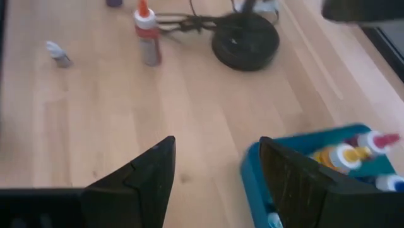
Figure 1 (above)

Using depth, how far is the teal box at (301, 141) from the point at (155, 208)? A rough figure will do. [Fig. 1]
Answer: around 26 centimetres
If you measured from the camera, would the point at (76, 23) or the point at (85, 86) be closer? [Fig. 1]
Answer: the point at (85, 86)
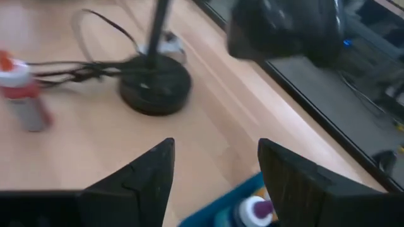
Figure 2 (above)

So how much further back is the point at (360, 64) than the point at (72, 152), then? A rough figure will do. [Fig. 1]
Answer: around 12 centimetres
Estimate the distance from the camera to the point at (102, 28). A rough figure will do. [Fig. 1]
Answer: around 39 centimetres
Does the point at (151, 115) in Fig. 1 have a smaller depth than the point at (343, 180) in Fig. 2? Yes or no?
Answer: no
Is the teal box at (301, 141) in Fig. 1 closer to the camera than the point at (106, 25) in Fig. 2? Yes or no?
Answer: yes
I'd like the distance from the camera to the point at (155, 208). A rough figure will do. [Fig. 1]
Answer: around 8 centimetres
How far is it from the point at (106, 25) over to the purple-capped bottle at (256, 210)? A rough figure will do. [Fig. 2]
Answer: around 44 centimetres
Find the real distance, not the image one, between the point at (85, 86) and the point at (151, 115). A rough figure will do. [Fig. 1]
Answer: around 12 centimetres
